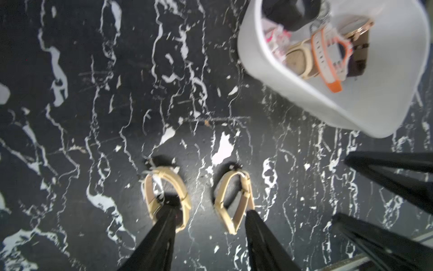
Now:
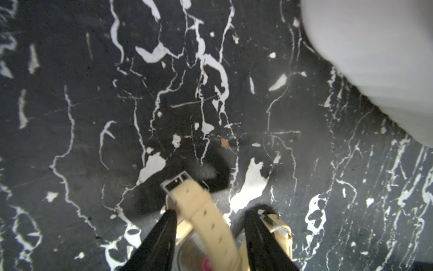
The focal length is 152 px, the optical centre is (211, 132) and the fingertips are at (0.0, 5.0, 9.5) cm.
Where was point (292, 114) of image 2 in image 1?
[243, 107]
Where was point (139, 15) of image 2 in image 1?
[164, 62]
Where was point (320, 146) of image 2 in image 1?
[264, 126]
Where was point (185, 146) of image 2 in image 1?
[185, 123]
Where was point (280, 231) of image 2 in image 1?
[241, 174]
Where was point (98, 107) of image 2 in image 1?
[144, 103]
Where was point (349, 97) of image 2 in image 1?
[276, 98]
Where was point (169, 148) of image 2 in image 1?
[177, 125]
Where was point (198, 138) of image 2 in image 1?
[192, 119]
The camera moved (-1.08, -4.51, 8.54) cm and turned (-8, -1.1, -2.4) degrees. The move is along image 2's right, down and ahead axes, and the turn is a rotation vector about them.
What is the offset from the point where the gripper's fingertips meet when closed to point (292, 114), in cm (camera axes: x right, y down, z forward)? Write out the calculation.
In image 1: (243, 107)
Lens distortion: small
With the camera's turn undone = (243, 107) rotated by (8, 1.1, 2.4) degrees = (249, 86)
Disparity in x = 249 - 292 = -43 px
Pixels from centre = 249 - 211 = 38 px
Depth = (focal length * move right - pixels from centre * move ahead) / disparity = (152 * (-1.08) - 38 * 8.54) / (-43) = (-164.16 - 324.52) / (-43) = -488.68 / (-43) = 11.4 cm
Right of the camera ~ 6.1 cm
Down from the camera ~ -1.2 cm
From the fingertips = (right, down, depth) - fingertips = (6.1, -1.2, 11.4) - (0.0, 5.0, 9.5) = (6.1, -6.2, 1.9) cm
Between the fingers? no
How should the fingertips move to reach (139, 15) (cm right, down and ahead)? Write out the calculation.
In image 1: (164, 62)
Lens distortion: small
With the camera's turn undone = (164, 62) rotated by (8, 1.1, 2.4) degrees = (167, 33)
Disparity in x = 167 - 139 = 28 px
Pixels from centre = 167 - 211 = -44 px
Depth = (focal length * move right - pixels from centre * move ahead) / disparity = (152 * (-1.08) - (-44) * 8.54) / 28 = (-164.16 - (-375.76)) / 28 = 211.6 / 28 = 7.6 cm
Right of the camera ~ -3.6 cm
Down from the camera ~ -5.5 cm
From the fingertips = (right, down, depth) - fingertips = (-3.6, -5.5, 7.6) - (0.0, 5.0, 9.5) = (-3.6, -10.5, -1.9) cm
Between the fingers? no
